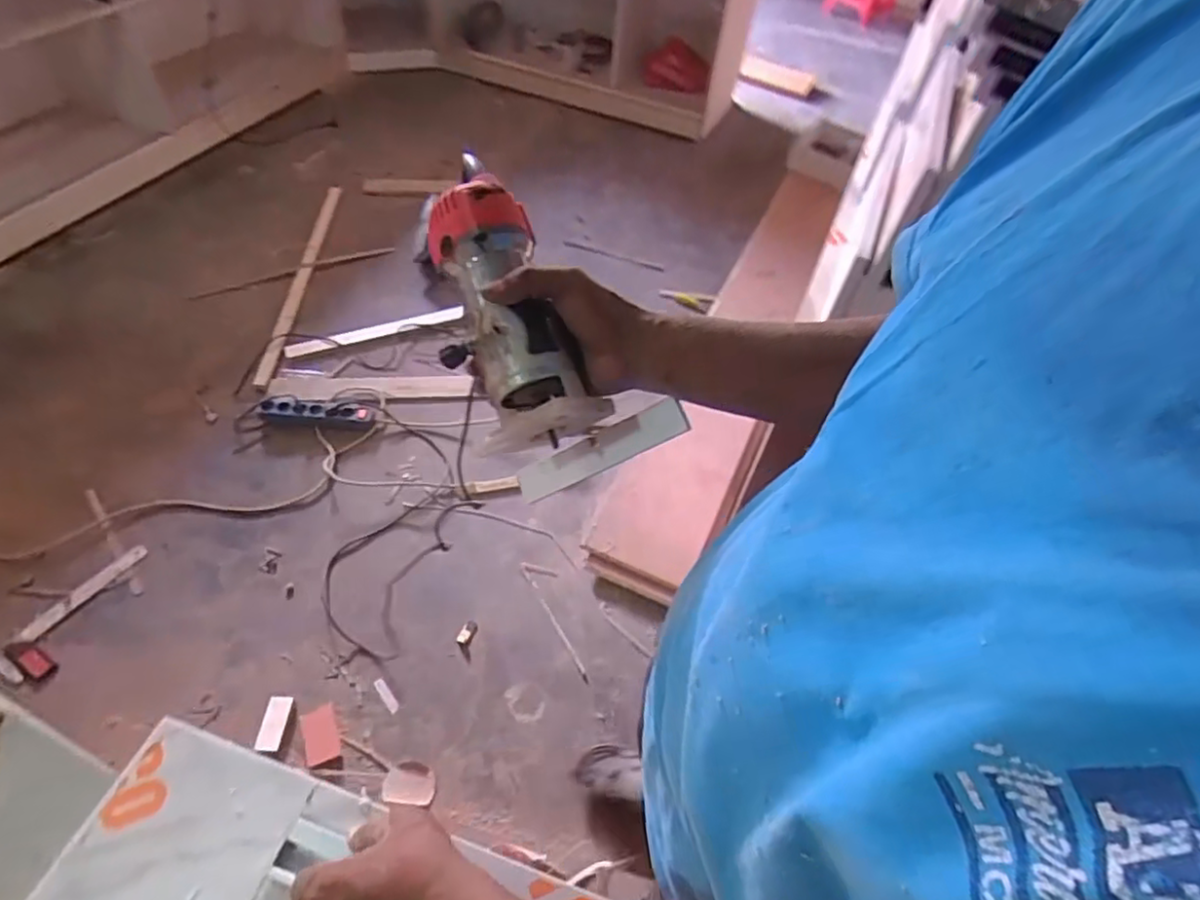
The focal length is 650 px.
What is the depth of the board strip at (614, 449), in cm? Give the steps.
Endpoints: (520, 491), (683, 410)
Physical size ≈ 15.4 cm
Size in pixels = √((683 − 520)² + (491 − 410)²) = 182 px
Depth = focal length × physical size ÷ size in pixels = 650 × 15.4 ÷ 182 = 55.0 cm
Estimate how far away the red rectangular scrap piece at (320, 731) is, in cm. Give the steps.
Endpoints: (318, 706), (328, 764)
Physical size ≈ 11.9 cm
Size in pixels = √((328 − 318)² + (764 − 706)²) = 59 px
Depth = focal length × physical size ÷ size in pixels = 650 × 11.9 ÷ 59 = 131.1 cm
